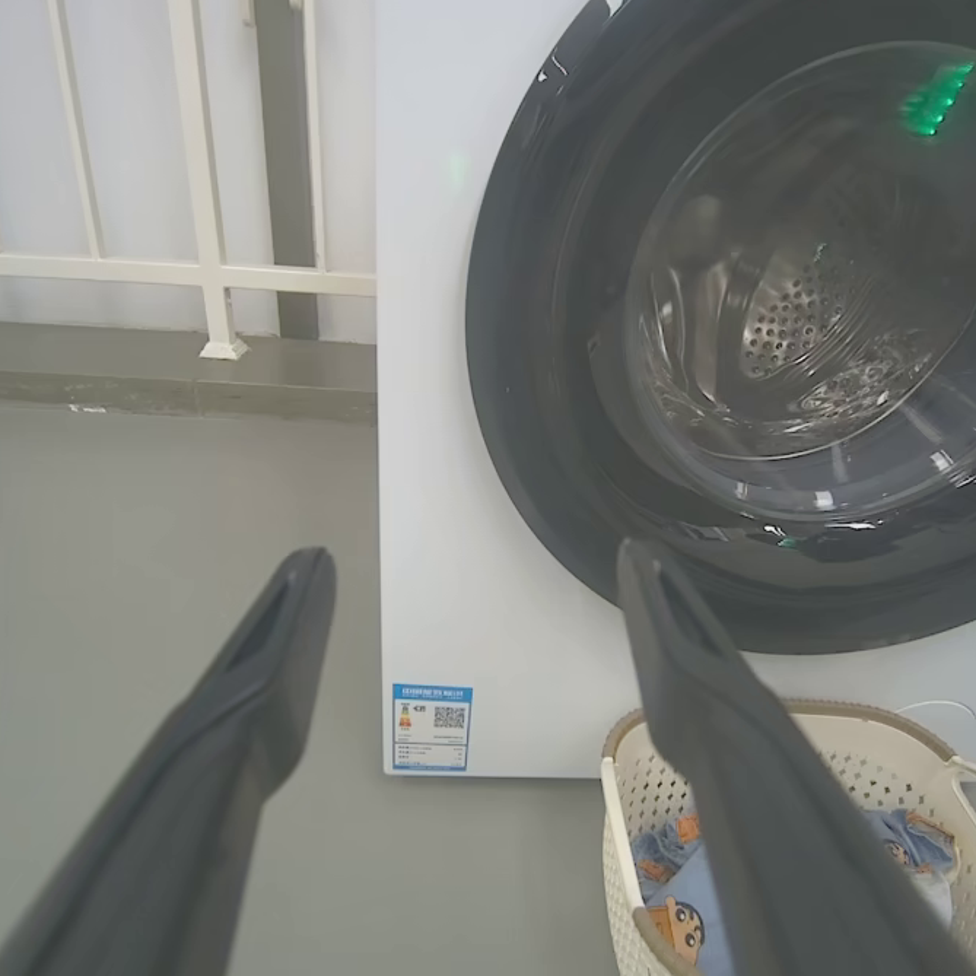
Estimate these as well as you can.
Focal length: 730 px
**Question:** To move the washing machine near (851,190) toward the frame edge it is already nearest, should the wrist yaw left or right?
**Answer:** left

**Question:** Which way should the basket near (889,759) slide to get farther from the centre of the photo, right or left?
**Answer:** right

